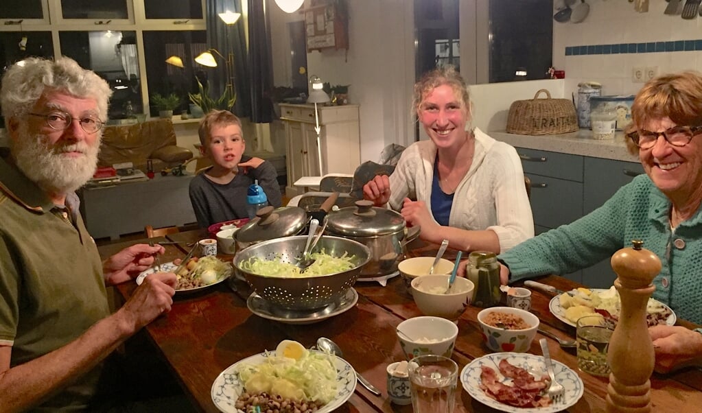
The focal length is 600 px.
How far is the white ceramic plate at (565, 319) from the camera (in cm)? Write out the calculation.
Opposite edges: (548, 310), (670, 308)
True size parallel to the image plane ~ 28.7 cm
Size in the image = sqrt((670 - 548)**2 + (310 - 308)**2) = 122 px
Distance from the camera = focal length * true size / size in the image = 600 * 28.7 / 122 = 141.1 cm
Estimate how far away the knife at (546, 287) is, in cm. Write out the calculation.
Opposite edges: (523, 281), (562, 293)
True size parallel to the image plane ~ 10.6 cm
Size in the image = sqrt((562 - 523)**2 + (293 - 281)**2) = 41 px
Distance from the camera = focal length * true size / size in the image = 600 * 10.6 / 41 = 155.1 cm
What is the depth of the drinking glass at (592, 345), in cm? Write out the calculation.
Opposite edges: (596, 313), (590, 374)
True size parallel to the image plane ~ 11.9 cm
Size in the image = sqrt((596 - 590)**2 + (374 - 313)**2) = 61 px
Distance from the camera = focal length * true size / size in the image = 600 * 11.9 / 61 = 117.0 cm
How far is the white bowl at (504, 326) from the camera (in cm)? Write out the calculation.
Opposite edges: (477, 322), (539, 322)
True size parallel to the image plane ~ 12.8 cm
Size in the image = 539 - 477 = 62 px
Distance from the camera = focal length * true size / size in the image = 600 * 12.8 / 62 = 123.9 cm
